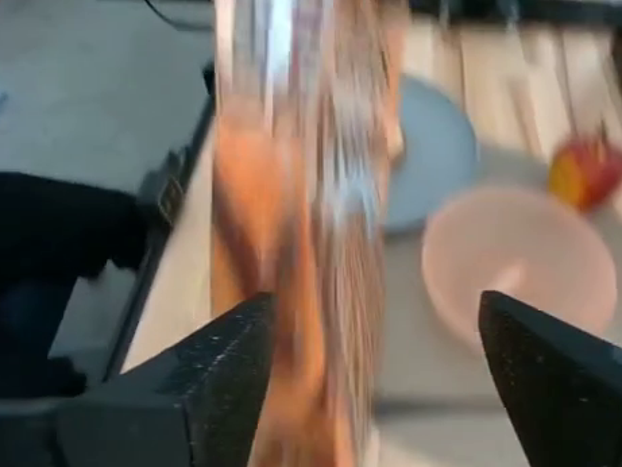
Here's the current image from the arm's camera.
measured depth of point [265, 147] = 12.4 centimetres
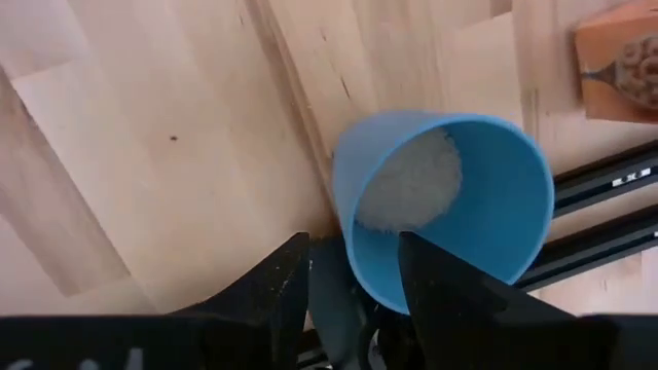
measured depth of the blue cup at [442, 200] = 20.1 centimetres
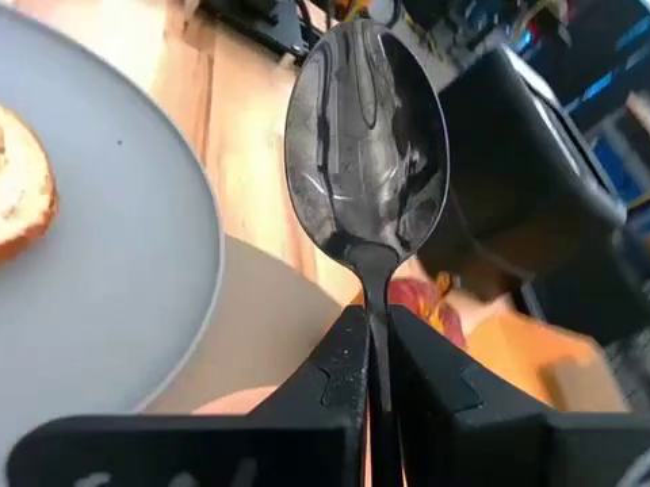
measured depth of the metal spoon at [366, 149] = 10.7 centimetres
